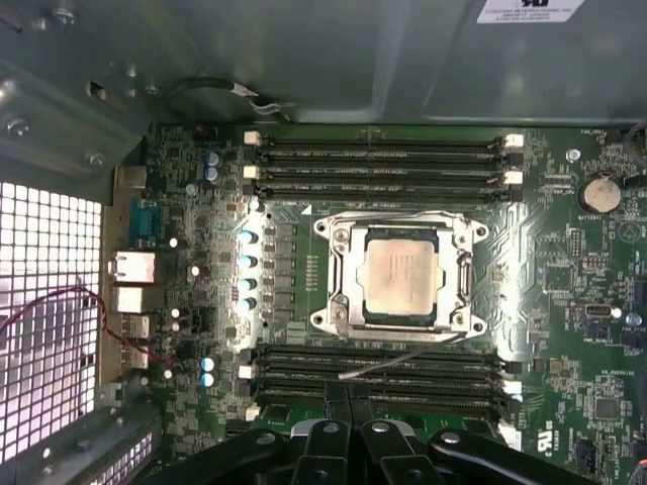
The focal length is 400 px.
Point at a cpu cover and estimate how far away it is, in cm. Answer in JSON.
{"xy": [399, 222], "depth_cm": 23.8}
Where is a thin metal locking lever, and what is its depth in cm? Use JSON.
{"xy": [394, 360], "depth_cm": 23.7}
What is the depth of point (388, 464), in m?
0.089
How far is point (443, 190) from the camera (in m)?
0.238
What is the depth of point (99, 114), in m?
0.171
